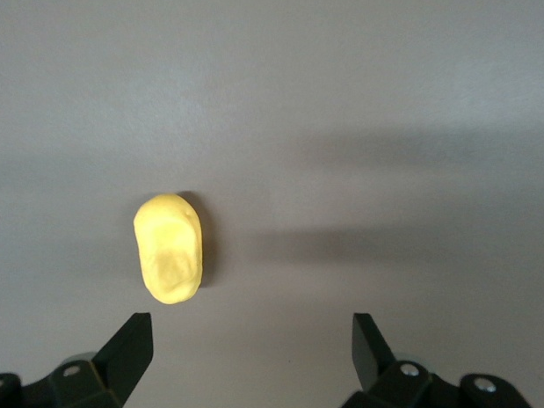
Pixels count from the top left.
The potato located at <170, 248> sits 10 in from the camera.
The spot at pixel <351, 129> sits 11 in from the camera.
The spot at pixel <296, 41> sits 11 in from the camera.
